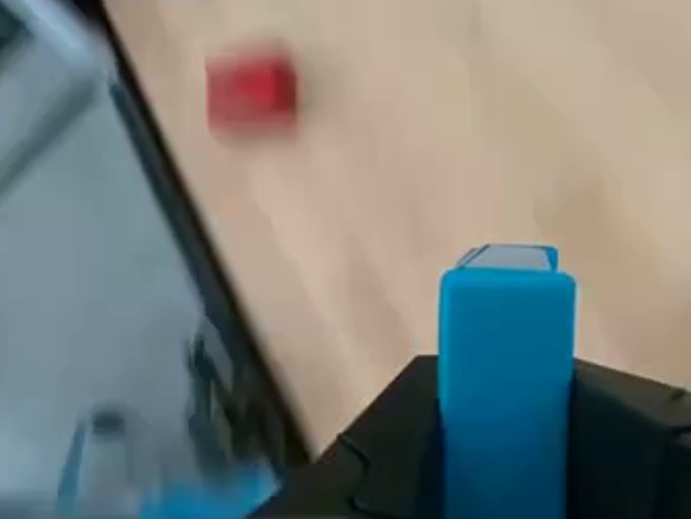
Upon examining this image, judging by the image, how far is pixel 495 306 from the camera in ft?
0.258

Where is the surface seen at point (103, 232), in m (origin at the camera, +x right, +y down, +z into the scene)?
(-0.186, -0.021, 0.549)

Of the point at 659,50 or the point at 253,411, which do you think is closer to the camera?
the point at 659,50

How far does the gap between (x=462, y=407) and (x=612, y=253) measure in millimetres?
286

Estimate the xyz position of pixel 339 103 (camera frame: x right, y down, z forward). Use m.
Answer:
(-0.002, -0.103, 0.446)

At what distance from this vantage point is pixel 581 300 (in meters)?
0.341

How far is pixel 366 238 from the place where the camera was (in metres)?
0.419

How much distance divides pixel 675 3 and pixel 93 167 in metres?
0.444

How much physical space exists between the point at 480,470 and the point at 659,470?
0.086ft

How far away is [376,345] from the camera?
1.325ft

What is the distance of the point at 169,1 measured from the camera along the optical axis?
549mm

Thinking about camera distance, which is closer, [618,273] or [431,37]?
[618,273]

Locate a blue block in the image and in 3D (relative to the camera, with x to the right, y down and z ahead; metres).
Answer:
[507,394], at (0.020, 0.017, 0.080)

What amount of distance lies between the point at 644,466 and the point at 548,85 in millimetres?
343

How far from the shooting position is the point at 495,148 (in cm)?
38.2

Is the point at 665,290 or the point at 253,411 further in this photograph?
the point at 253,411

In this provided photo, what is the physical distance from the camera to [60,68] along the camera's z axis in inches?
23.92

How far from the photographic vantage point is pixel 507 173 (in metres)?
0.375
